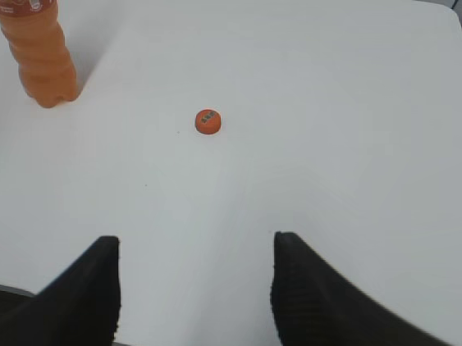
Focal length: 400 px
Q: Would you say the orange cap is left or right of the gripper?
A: I'm going with right.
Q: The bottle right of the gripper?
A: No
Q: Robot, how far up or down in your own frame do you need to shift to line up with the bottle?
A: Roughly 4.5 cm up.
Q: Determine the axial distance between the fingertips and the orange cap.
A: 32.7 cm more.
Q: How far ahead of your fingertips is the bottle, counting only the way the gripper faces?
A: It's 31.3 cm.
